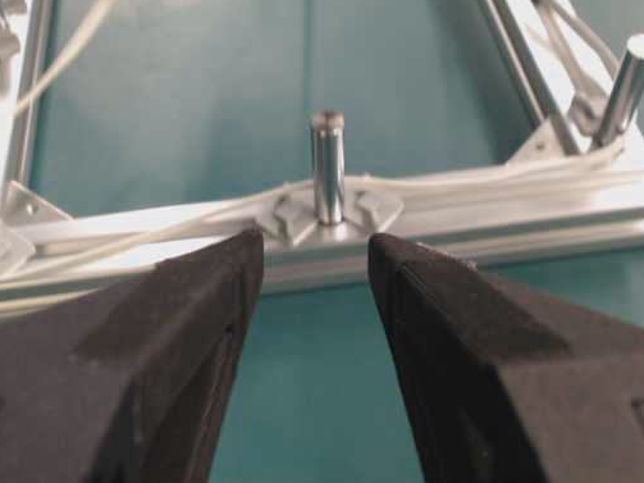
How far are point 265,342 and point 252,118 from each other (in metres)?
0.13

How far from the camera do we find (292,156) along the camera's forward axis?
0.39 metres

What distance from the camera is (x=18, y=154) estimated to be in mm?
377

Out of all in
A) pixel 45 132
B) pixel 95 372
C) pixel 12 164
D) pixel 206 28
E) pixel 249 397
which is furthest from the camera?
pixel 206 28

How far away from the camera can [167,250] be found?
33.0cm

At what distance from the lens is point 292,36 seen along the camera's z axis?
440 mm

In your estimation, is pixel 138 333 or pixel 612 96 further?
pixel 612 96

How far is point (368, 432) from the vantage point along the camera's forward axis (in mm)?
302

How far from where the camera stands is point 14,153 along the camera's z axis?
37.3 centimetres

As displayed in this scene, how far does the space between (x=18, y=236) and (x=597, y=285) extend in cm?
23.7

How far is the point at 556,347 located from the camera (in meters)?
0.08

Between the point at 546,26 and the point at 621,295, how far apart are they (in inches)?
5.75

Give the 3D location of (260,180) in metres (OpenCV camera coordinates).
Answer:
(-0.029, -0.029, 0.378)

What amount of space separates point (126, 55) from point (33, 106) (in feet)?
0.19

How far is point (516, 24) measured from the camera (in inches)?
15.93

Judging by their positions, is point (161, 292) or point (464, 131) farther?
point (464, 131)

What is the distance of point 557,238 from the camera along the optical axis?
1.117 feet

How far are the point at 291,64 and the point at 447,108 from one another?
0.282ft

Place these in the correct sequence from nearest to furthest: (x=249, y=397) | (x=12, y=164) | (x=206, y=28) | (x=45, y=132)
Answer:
1. (x=249, y=397)
2. (x=12, y=164)
3. (x=45, y=132)
4. (x=206, y=28)

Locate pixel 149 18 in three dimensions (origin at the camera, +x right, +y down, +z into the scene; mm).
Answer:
(-98, -126, 453)

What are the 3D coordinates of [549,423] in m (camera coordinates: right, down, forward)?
(0.019, 0.015, 0.069)

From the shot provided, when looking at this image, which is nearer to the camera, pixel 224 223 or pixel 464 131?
pixel 224 223

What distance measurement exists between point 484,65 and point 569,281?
134 millimetres
